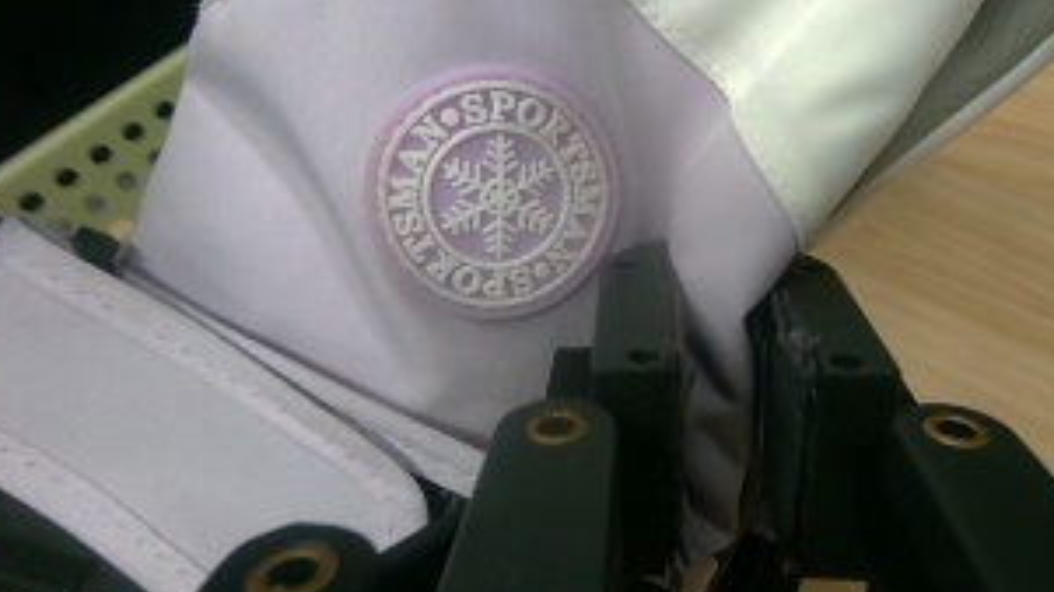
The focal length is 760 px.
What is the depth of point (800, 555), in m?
0.081
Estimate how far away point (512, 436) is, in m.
0.069
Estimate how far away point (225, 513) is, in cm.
8.3
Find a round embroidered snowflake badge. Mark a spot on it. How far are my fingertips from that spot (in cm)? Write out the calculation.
Where the fingertips would meet: pixel (696, 320), depth ~ 11.2 cm
Round embroidered snowflake badge: pixel (495, 183), depth ~ 9.2 cm
Forward = object depth - fingertip depth = 9.2 - 11.2 = -2.0 cm
Right of the fingertips ~ -2.6 cm
Down from the fingertips ~ -1.8 cm
Distance = sqrt(forward**2 + right**2 + down**2) = sqrt((-2.0)**2 + (-2.6)**2 + (-1.8)**2) = 3.7 cm
